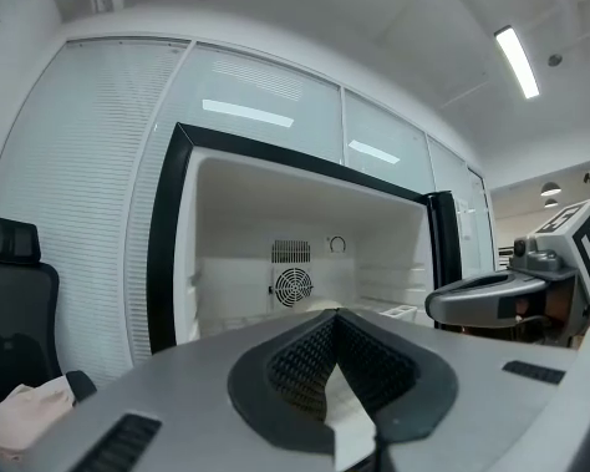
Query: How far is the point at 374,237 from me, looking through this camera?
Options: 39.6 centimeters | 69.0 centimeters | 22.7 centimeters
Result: 39.6 centimeters
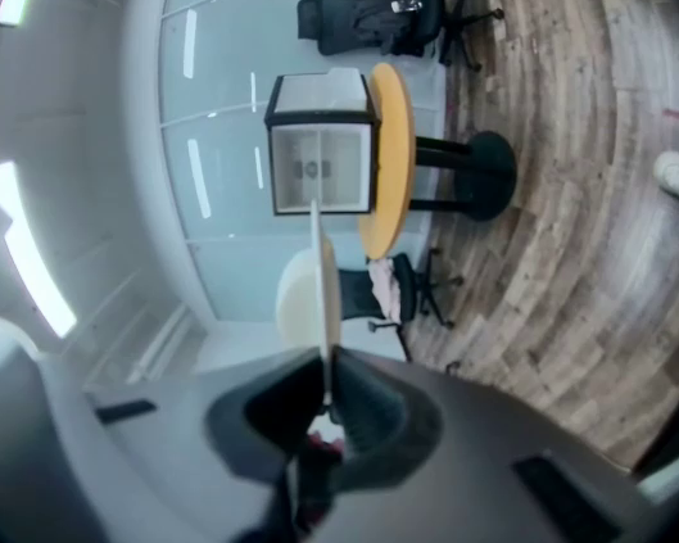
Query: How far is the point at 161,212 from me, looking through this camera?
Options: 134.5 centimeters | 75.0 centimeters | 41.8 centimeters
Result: 134.5 centimeters
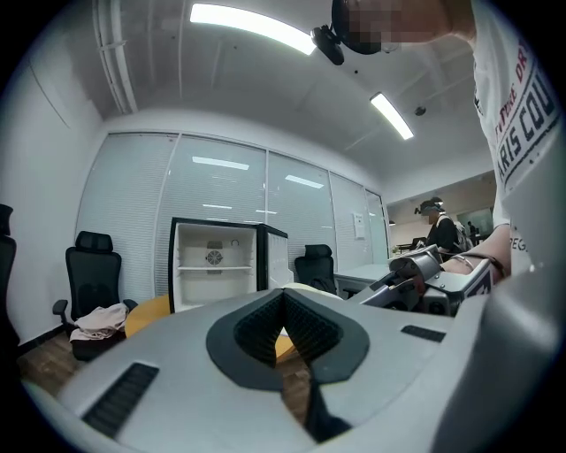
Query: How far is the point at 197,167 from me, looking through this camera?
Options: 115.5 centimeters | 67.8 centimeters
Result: 115.5 centimeters
